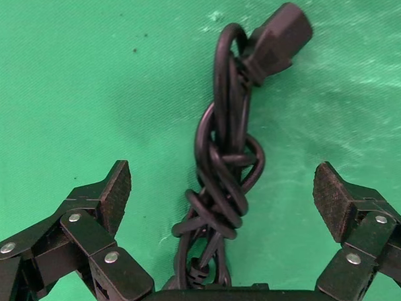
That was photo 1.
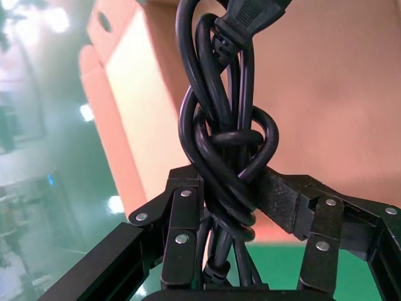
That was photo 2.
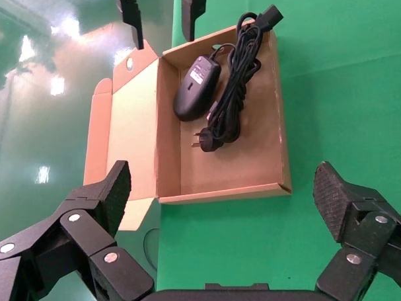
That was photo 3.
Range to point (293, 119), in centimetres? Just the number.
38.5

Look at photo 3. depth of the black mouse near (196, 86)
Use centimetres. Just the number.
41.1

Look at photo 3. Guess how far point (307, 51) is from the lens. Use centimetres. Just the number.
39.6

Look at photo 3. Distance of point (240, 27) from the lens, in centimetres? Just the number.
38.6

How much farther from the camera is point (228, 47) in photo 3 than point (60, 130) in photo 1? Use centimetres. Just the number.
23.4

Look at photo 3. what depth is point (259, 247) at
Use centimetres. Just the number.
37.0

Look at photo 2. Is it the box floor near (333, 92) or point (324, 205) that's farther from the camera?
box floor near (333, 92)

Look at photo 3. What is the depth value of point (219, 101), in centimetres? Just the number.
39.7

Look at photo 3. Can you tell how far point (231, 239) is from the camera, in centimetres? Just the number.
39.1

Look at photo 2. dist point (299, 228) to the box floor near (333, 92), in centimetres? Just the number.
14.4

